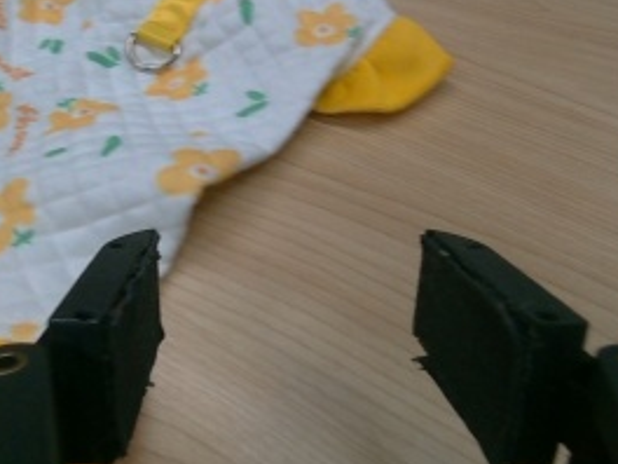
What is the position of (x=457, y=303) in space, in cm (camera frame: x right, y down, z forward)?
(2.5, 1.2, 9.0)

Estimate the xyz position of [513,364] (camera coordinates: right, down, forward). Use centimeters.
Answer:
(2.8, 1.8, 7.5)

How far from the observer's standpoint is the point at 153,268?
91 millimetres

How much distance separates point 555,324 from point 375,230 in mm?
107

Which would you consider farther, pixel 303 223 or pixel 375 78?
pixel 375 78

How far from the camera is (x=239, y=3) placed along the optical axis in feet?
0.724

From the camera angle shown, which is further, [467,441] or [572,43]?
[572,43]

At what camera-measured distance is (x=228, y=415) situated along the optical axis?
0.136m

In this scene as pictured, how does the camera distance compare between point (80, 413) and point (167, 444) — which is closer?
point (80, 413)

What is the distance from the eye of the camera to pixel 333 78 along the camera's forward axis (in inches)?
8.22

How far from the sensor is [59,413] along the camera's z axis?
0.219 ft

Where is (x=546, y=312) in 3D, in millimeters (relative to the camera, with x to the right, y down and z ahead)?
(33, 11, 75)

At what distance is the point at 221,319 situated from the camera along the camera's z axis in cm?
15.4

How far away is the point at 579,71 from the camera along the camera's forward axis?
0.236 m

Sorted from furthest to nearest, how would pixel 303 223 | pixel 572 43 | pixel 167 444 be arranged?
pixel 572 43, pixel 303 223, pixel 167 444

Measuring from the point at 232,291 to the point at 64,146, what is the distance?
0.281 ft

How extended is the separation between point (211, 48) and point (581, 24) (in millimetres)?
177

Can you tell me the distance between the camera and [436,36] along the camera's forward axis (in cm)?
25.1

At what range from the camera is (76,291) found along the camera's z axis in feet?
0.242

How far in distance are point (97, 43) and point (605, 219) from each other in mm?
215

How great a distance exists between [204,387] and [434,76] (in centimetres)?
15.1

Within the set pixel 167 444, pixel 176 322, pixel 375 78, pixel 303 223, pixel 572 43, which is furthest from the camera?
pixel 572 43

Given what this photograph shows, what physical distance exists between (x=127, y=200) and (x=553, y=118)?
0.170 metres
